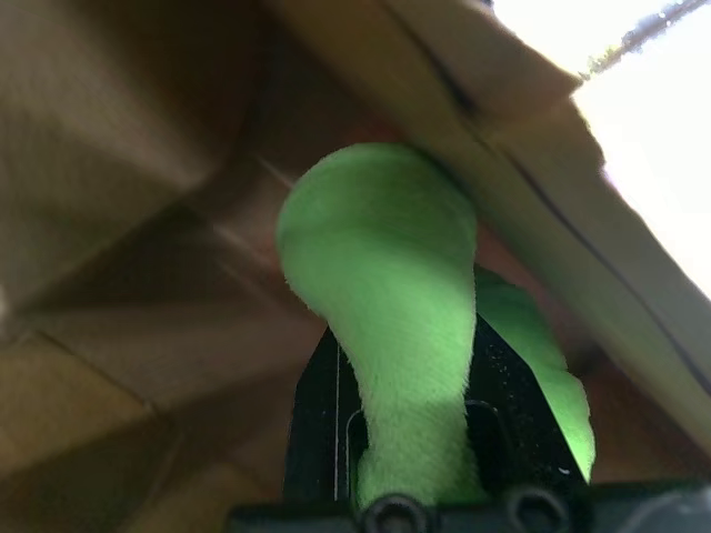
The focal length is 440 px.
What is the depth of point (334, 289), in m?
0.067
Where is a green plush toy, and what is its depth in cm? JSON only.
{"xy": [376, 233], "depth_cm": 6.9}
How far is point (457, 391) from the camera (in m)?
0.061
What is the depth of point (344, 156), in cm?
8.4
